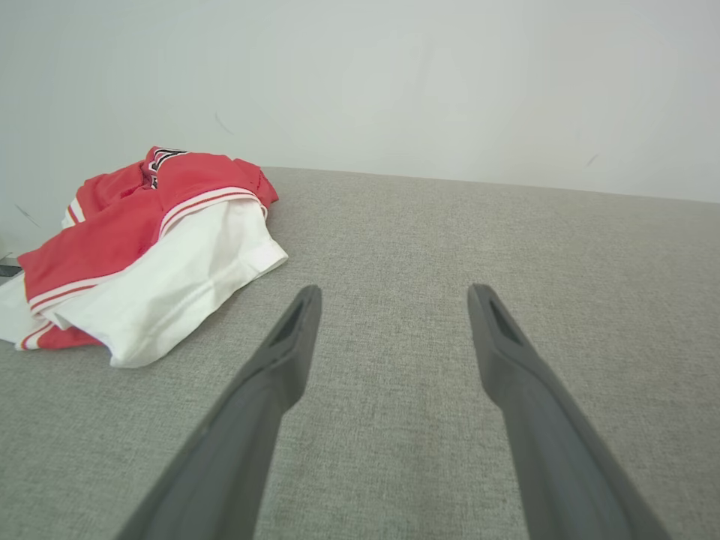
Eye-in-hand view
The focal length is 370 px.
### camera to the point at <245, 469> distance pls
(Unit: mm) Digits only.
65

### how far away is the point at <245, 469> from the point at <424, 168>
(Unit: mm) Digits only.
583

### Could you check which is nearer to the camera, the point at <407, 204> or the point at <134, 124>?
point at <407, 204>

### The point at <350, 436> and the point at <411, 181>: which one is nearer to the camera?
point at <350, 436>

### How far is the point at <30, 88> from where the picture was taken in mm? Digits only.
635

